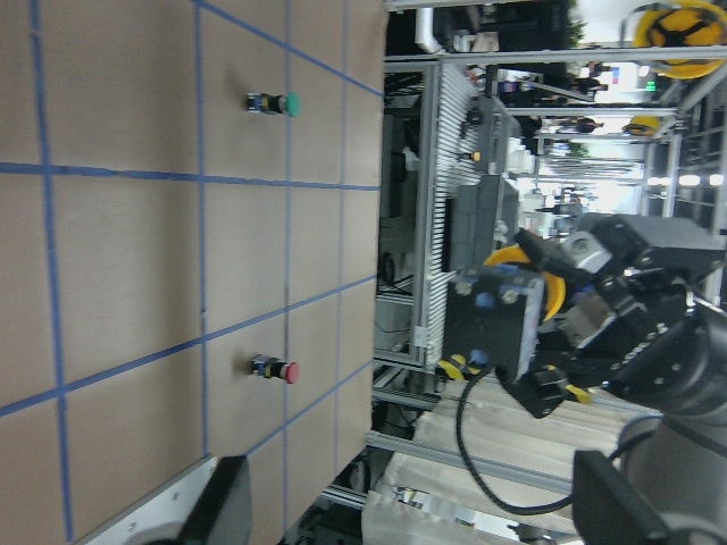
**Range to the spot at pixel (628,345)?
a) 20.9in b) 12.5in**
b

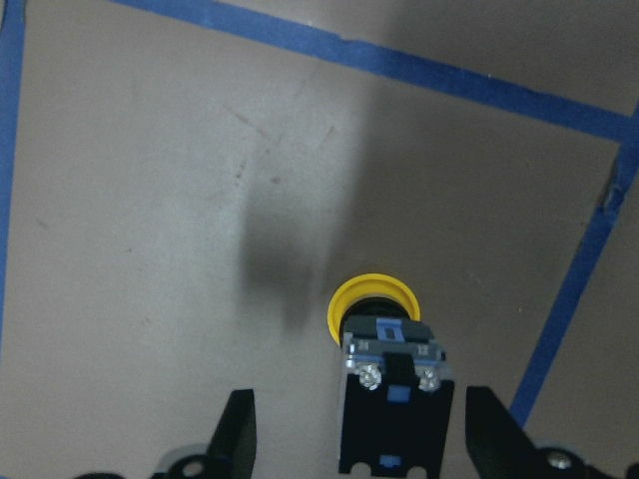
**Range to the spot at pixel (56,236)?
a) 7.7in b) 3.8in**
a

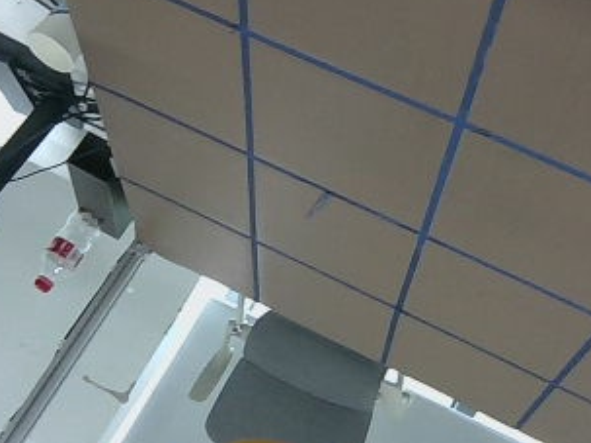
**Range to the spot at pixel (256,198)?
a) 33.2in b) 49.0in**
b

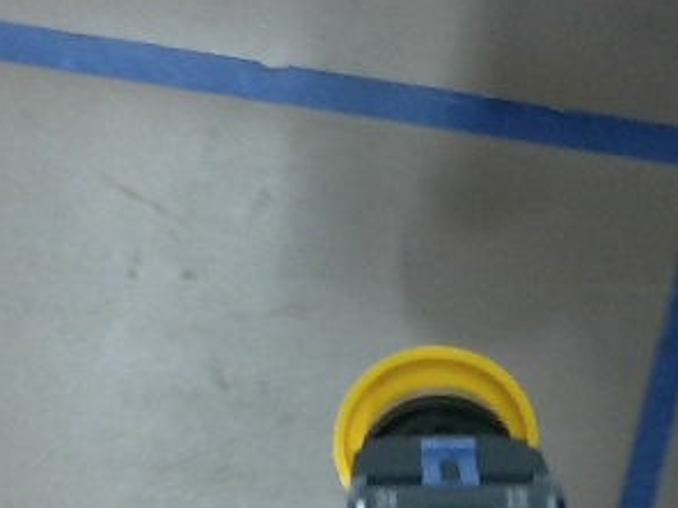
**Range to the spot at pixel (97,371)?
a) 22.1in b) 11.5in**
b

